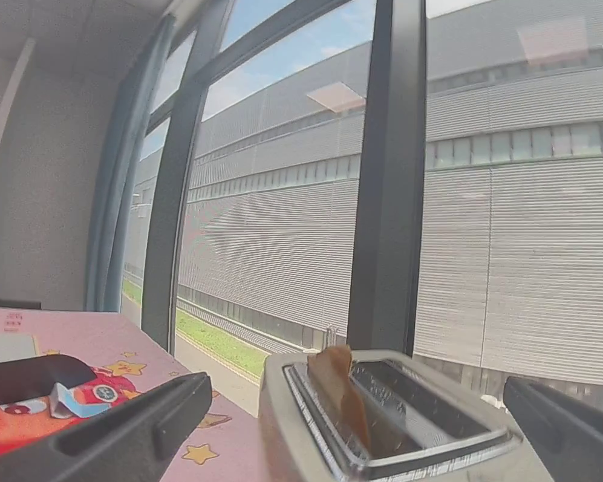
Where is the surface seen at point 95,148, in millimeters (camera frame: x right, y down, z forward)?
(-2314, -982, 3185)

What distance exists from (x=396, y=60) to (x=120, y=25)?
9.462 feet

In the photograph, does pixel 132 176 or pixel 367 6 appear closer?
pixel 367 6

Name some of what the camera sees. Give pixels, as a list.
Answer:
- bread (335, 390)

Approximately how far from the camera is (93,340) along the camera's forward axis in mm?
666

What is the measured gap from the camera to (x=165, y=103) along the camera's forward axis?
212.1cm

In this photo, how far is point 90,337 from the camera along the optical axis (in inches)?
27.03

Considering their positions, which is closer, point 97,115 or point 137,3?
point 137,3

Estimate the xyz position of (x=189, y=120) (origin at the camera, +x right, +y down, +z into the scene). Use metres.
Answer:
(-0.627, -0.645, 1.647)

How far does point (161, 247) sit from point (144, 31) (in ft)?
6.98

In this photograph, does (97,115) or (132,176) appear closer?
(132,176)

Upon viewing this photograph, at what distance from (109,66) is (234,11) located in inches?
79.11

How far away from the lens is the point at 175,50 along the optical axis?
2.27 meters

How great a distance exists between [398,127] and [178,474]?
0.66 meters

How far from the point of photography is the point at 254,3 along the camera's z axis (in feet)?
4.99

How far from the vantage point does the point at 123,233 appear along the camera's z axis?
6.962 feet

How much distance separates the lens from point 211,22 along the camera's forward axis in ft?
5.71

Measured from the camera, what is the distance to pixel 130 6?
2.07m
